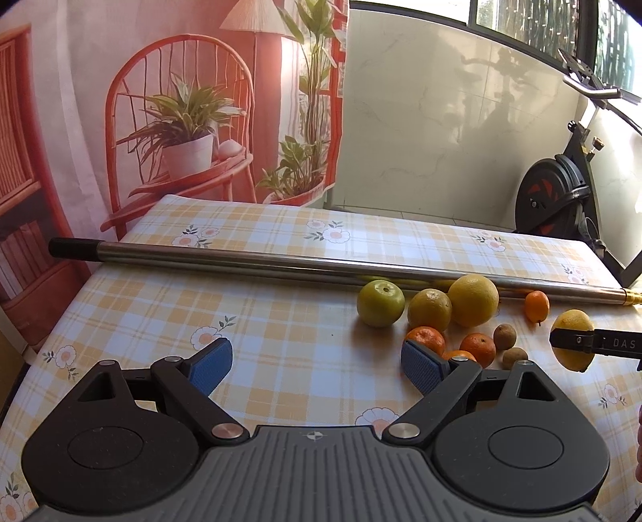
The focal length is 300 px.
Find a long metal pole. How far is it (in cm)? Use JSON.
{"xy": [219, 262], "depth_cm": 33.1}
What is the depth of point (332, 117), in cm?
101.4
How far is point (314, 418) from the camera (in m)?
0.22
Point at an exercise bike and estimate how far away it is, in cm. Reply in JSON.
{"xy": [556, 203], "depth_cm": 90.8}
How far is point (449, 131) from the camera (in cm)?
118.6
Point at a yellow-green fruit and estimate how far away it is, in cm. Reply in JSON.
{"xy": [429, 308], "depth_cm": 27.0}
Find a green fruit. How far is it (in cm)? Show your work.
Pixel: (380, 301)
Edges: (356, 303), (404, 303)
Size in the image = 404 − 356 = 48 px
Physical size ≈ 4.6 cm
Distance from the camera = focal length × physical size / size in the image = 300 × 4.6 / 48 = 28.8 cm
